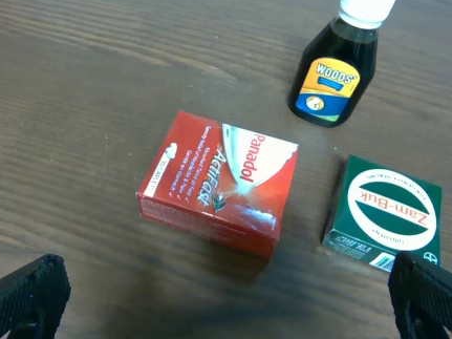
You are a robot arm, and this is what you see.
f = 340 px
So in this shot, is the green Zam-Buk box @ column 384, row 223 right or left of the red box @ column 214, row 188?
=> Right.
Can you say whether the bottle must move left to come in line with the gripper, which is not moving?
=> Yes.
Down or up — which way should the gripper shift in the frame to retreat from the bottle?
=> Down.
In the image, should the green Zam-Buk box @ column 384, row 223 move up or down to reach the bottle?
=> Up.
